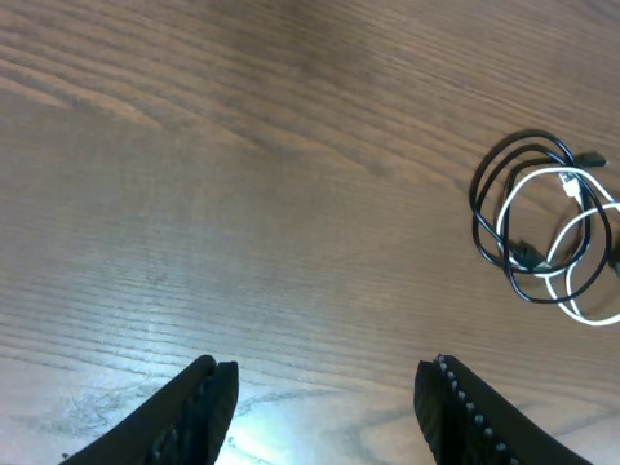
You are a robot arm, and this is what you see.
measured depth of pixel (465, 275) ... 14.5 in
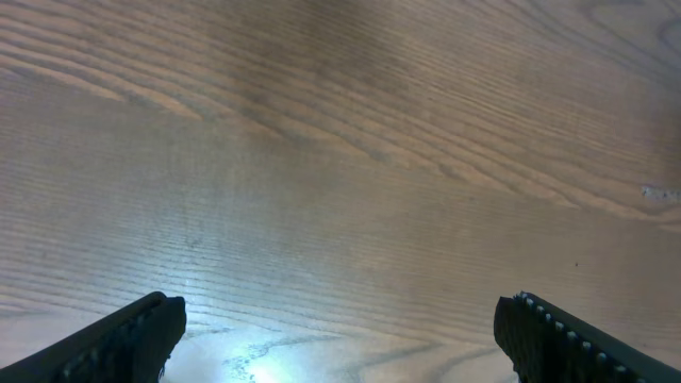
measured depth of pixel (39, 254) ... 10.9 in
